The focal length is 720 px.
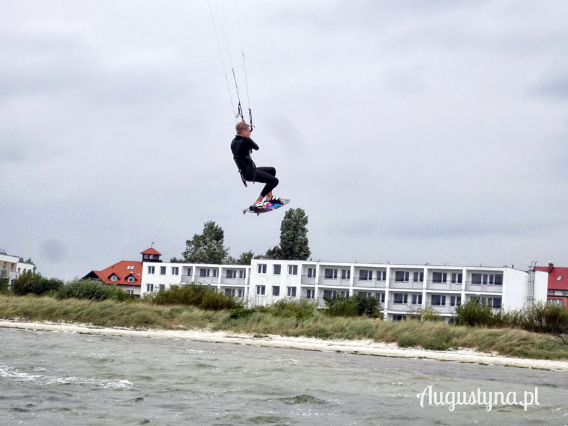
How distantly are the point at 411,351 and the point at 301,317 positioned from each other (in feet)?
23.5

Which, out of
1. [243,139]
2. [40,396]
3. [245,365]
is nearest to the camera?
[243,139]

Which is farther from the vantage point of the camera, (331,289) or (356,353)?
(331,289)

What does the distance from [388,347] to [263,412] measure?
15921 millimetres

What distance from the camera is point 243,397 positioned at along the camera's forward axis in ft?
66.3

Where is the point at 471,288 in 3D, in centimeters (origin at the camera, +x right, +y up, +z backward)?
(1760, -704, -6781)

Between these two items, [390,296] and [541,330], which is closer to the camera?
[541,330]

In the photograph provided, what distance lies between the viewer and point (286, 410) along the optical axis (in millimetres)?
18516

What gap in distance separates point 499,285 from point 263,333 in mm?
37481

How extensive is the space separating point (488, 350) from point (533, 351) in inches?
74.2

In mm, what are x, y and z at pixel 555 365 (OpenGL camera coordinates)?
(10870, -6125, -29016)

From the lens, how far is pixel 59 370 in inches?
949

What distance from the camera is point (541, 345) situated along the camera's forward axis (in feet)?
105

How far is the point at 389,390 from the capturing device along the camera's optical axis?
21.9m

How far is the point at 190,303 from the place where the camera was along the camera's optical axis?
41.4 metres

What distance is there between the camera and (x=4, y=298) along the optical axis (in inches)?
1738

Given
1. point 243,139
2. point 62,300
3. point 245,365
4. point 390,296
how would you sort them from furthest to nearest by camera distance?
point 390,296, point 62,300, point 245,365, point 243,139

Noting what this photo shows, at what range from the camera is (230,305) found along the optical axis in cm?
4038

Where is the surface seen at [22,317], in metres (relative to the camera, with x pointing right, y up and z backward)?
(-14.73, -5.86, -40.75)

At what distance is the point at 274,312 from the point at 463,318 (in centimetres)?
972

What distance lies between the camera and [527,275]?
71.7 meters

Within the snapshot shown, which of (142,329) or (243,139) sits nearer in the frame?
(243,139)

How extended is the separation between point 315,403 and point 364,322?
54.6ft
